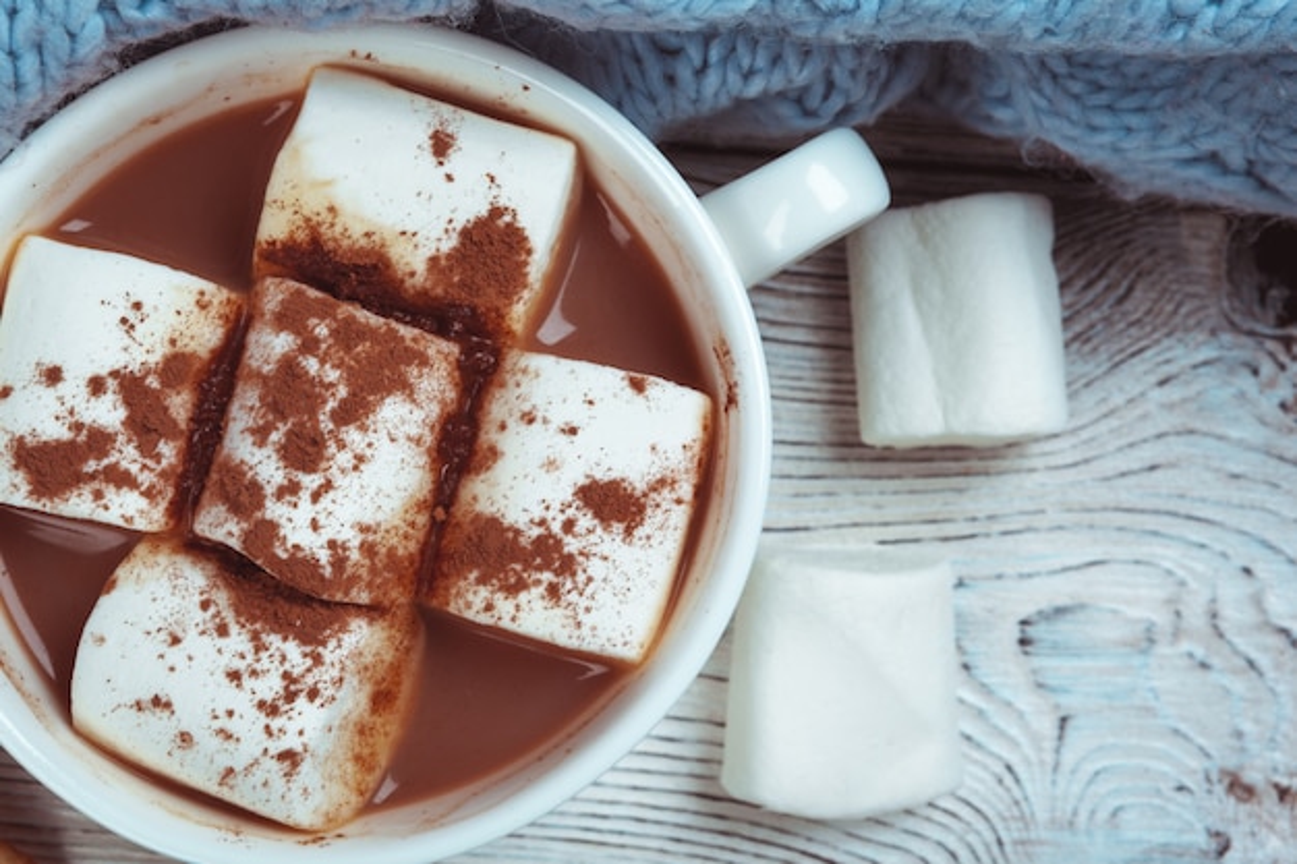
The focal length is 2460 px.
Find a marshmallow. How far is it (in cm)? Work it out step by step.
Pixel: (243, 686)
Endpoints: (85, 632), (396, 736)
Apparent span = sqrt((396 - 85)**2 + (736 - 632)**2) = 328 px
Real span ~ 3.6 cm
Depth = focal length * real span / apparent span = 2460 * 3.6 / 328 = 27.0 cm
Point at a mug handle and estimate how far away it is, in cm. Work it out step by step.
Pixel: (798, 204)
Endpoints: (724, 241), (877, 160)
Apparent span = sqrt((877 - 724)**2 + (241 - 160)**2) = 173 px
Real span ~ 1.9 cm
Depth = focal length * real span / apparent span = 2460 * 1.9 / 173 = 27.0 cm
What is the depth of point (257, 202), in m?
0.27
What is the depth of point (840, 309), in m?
0.32
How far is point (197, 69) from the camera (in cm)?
26.8
